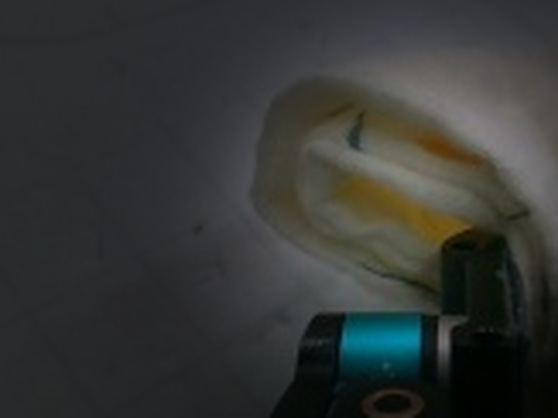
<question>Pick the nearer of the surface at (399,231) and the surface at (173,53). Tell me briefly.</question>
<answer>The surface at (399,231).</answer>
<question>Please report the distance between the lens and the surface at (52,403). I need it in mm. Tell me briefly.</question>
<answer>It's roughly 126 mm from the lens.</answer>
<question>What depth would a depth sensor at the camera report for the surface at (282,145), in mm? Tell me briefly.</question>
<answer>Somewhere near 112 mm.</answer>
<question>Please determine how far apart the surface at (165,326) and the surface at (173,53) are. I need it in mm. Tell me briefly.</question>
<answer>Around 70 mm.</answer>
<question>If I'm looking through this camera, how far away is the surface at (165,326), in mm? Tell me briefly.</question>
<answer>134 mm.</answer>
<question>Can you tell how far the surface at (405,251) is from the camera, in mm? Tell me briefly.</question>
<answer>Approximately 109 mm.</answer>
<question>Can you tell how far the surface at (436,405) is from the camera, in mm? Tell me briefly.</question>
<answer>About 66 mm.</answer>
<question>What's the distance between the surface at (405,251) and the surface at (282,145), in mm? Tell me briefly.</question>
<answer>Approximately 24 mm.</answer>
